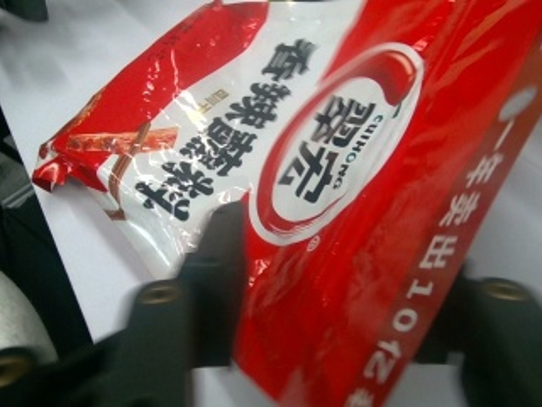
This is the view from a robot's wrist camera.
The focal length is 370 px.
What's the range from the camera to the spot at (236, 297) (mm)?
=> 79
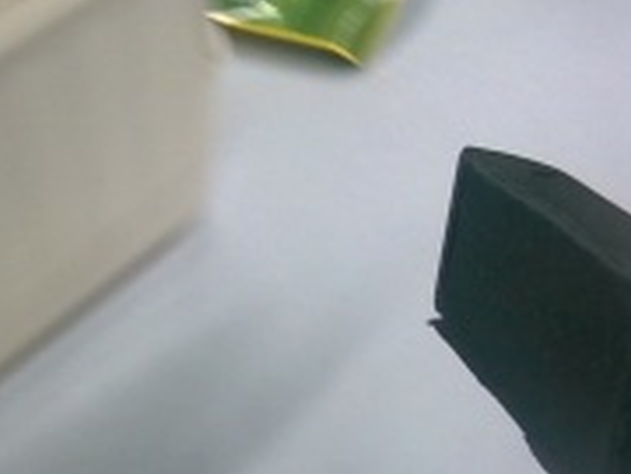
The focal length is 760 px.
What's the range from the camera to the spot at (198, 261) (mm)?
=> 203
